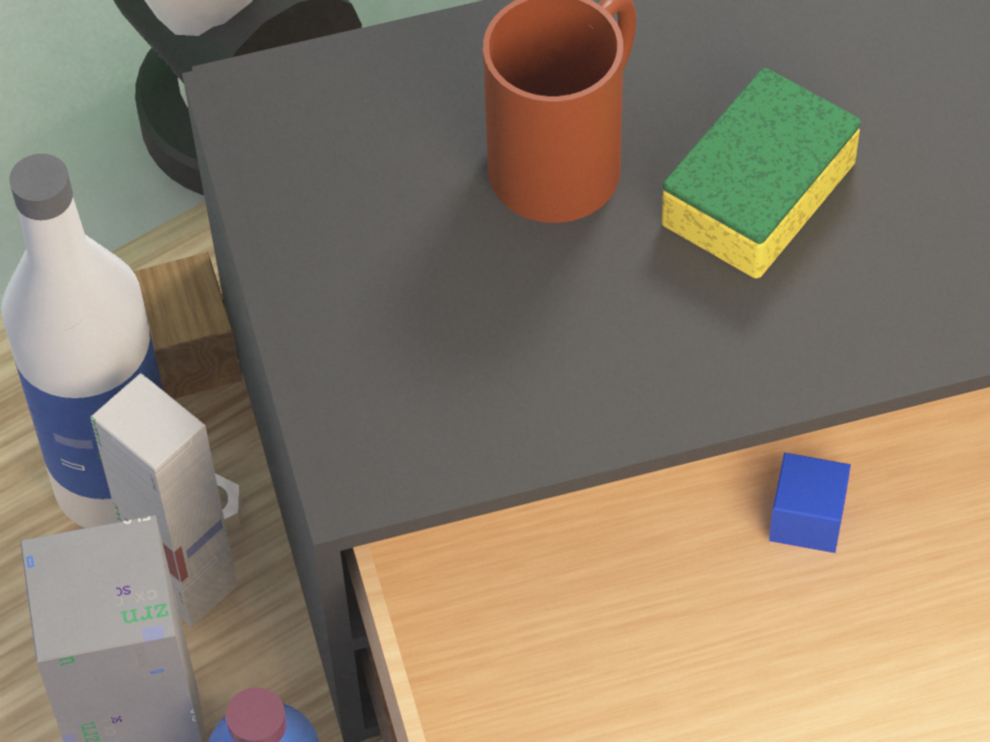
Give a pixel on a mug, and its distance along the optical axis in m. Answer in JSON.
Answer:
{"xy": [562, 134], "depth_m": 1.476}

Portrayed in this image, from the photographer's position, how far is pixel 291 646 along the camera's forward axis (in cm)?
166.6

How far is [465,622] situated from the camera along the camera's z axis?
1.532m

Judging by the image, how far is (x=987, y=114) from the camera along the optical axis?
1573 mm

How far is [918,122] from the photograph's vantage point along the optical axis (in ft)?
5.154

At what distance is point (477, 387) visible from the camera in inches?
58.49

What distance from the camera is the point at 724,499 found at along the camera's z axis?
1.569 meters

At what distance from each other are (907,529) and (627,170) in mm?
244

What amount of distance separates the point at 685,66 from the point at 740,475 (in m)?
0.227

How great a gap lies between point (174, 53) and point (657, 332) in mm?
413

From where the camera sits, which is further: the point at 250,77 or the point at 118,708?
the point at 250,77

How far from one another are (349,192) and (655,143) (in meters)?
0.167

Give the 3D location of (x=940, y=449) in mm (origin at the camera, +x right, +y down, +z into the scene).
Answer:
(243, 43, 1583)

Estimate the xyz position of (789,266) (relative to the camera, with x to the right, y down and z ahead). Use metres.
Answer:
(0.154, -0.055, 1.522)

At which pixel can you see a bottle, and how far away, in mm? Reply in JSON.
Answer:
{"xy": [71, 334], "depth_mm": 1543}

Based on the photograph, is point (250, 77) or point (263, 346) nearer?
point (263, 346)

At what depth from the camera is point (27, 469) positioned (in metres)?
1.735

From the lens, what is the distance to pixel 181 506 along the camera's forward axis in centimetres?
157.2
